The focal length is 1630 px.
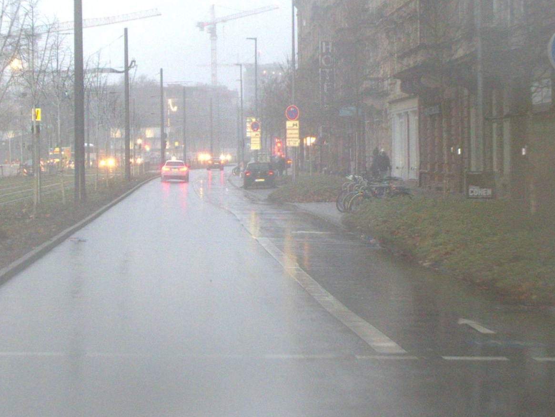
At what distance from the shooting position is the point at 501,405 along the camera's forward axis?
1869 centimetres

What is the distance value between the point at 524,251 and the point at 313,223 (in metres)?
42.8

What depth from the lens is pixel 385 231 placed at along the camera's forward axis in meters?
35.0

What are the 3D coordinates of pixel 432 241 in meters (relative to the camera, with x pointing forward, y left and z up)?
(28.14, -2.65, -0.56)

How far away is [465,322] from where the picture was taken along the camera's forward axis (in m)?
18.9

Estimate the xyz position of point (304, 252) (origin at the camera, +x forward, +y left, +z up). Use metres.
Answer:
(65.13, -1.06, -1.71)

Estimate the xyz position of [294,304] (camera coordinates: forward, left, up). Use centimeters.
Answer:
(6512, -67, -377)

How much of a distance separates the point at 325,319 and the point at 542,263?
45091mm

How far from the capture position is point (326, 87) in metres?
64.9

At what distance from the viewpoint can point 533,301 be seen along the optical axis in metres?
19.1

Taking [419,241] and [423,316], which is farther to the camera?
[419,241]

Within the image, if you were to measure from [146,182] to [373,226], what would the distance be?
19562mm

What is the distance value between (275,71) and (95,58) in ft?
39.8

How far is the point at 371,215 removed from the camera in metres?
38.6

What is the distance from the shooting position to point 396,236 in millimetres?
32448

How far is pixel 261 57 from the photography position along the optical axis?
2556 inches

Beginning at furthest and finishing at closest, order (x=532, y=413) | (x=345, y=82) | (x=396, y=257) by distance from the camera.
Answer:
(x=345, y=82)
(x=396, y=257)
(x=532, y=413)

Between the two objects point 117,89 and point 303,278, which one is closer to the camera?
point 117,89

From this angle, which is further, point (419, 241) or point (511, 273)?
point (419, 241)

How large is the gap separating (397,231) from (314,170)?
32.5m

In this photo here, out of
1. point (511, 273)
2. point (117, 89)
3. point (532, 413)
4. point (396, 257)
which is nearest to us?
point (532, 413)

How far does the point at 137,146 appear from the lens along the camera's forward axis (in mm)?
54579

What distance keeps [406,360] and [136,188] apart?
42.1 m
